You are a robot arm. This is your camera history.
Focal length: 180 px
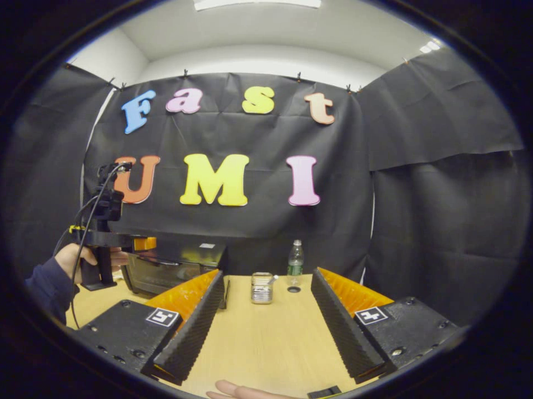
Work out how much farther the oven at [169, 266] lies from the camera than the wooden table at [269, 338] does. Approximately 10.4 centimetres.
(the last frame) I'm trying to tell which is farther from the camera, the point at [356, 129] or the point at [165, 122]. The point at [356, 129].
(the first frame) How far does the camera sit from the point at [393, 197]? Approximately 79.0 centimetres.
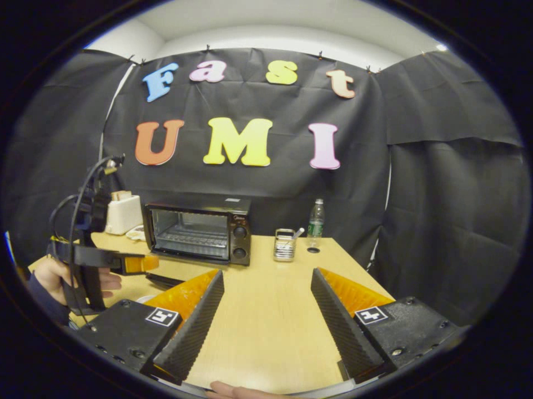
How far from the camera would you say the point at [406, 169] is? Approximately 77.4 centimetres.
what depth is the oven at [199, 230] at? Approximately 67.6 centimetres.
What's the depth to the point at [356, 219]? Approximately 97.0 centimetres.
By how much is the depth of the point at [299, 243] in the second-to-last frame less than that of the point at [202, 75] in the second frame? 10.9 centimetres.
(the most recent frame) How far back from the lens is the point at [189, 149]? Approximately 88.1 centimetres.
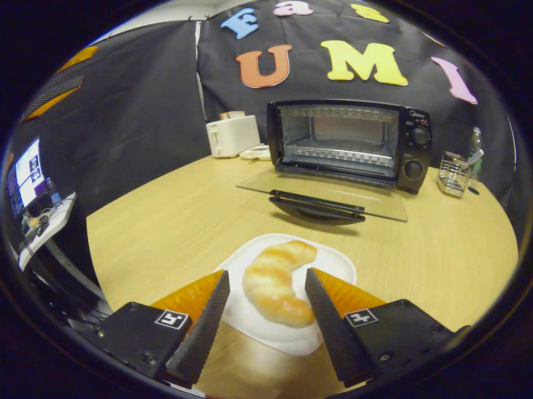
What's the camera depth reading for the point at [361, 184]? Approximately 35.7 centimetres.
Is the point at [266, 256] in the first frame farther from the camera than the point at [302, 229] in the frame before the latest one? Yep.
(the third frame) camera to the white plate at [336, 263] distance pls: Approximately 17.5 centimetres.
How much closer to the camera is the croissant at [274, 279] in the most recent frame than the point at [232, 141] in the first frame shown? 79.3 centimetres.
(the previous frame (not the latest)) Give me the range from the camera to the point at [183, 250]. Approximately 55.6 centimetres.
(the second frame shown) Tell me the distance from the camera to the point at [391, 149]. Approximately 88.6 centimetres.
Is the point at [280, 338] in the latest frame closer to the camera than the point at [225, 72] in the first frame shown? Yep.
